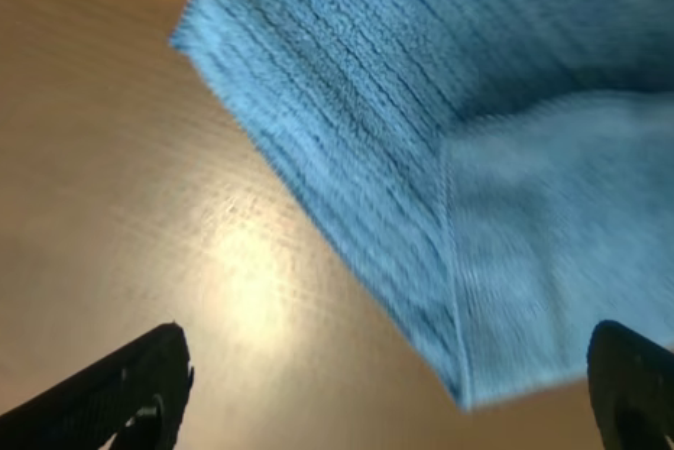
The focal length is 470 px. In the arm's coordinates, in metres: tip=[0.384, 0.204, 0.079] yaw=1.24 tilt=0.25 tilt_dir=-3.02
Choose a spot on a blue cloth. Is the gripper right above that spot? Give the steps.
Blue cloth: at (372, 36)
Going straight down, the gripper lands at: (407, 236)
Gap right in the picture ≈ -0.013 m
Gap up in the picture ≈ 0.073 m
Picture right, in the arm's axes = (cos(yaw), sin(yaw)) = (cos(1.24), sin(1.24)) = (0.325, 0.946)
Picture up, in the arm's axes = (-sin(yaw), cos(yaw)) = (-0.946, 0.325)
Move = gap right × picture right + gap up × picture up = -0.013 × (0.325, 0.946) + 0.073 × (-0.946, 0.325) = (-0.073, 0.011) m
New position = tip + move = (0.384, 0.204) + (-0.073, 0.011) = (0.311, 0.215) m
Length of the move = √((-0.073)² + 0.011²) = 0.074 m
Lined up (within 0.02 m)? 0.074 ≥ 0.02, so no
